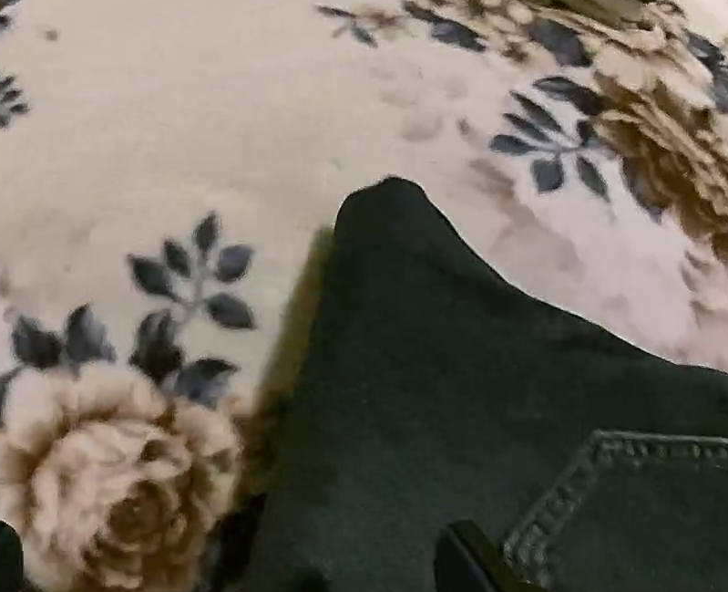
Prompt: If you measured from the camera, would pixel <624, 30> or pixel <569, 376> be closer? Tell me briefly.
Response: Closer: pixel <569, 376>

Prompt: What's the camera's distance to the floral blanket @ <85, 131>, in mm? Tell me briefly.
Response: The depth is 225mm.

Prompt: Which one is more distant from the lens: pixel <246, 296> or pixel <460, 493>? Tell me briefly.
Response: That would be pixel <246, 296>.

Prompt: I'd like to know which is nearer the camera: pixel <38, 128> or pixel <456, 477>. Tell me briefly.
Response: Going with pixel <456, 477>.

